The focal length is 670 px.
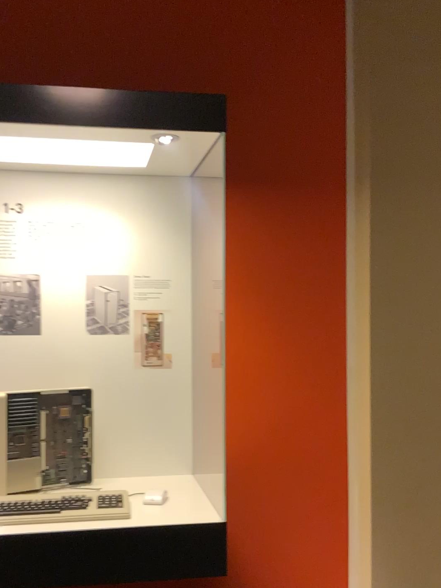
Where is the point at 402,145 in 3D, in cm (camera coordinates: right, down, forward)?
(66, -54, 249)

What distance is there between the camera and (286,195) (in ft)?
8.33

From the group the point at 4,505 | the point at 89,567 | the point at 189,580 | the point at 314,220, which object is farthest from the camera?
the point at 314,220

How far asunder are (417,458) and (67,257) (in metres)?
1.50

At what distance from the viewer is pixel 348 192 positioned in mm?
2582

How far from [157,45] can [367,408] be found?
1522mm

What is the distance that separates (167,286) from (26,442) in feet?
1.95

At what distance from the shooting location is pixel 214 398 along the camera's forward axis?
7.70ft

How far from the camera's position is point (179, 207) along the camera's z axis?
185 centimetres

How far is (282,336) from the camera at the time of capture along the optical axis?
2507 mm

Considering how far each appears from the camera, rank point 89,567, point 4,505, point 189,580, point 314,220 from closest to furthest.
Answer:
1. point 89,567
2. point 4,505
3. point 189,580
4. point 314,220

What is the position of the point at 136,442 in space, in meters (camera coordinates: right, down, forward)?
(-0.23, 0.40, 1.79)

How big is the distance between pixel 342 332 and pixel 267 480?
62 centimetres

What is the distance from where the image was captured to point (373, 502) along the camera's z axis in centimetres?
243

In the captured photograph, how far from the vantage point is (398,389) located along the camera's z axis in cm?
246

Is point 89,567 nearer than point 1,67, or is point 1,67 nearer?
point 89,567

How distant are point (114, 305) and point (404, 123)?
136 cm

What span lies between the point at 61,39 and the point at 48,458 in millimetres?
1473

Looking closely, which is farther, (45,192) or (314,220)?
(314,220)

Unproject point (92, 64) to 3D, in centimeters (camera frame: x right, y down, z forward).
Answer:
(-45, -81, 239)

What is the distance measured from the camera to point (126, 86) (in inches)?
93.9

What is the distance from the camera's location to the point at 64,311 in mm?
1768

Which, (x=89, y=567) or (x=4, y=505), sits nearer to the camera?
(x=89, y=567)
